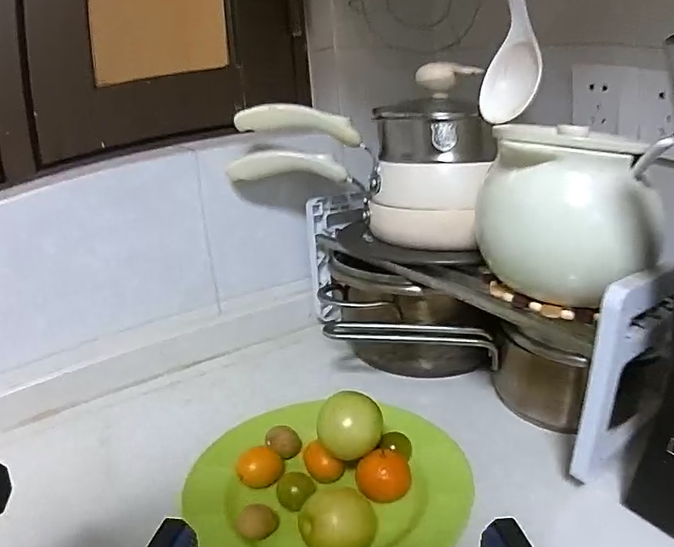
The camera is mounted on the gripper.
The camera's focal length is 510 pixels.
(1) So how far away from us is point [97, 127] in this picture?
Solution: approximately 21.3 in
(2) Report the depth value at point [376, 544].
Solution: approximately 12.1 in
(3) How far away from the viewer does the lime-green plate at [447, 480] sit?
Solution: approximately 13.8 in
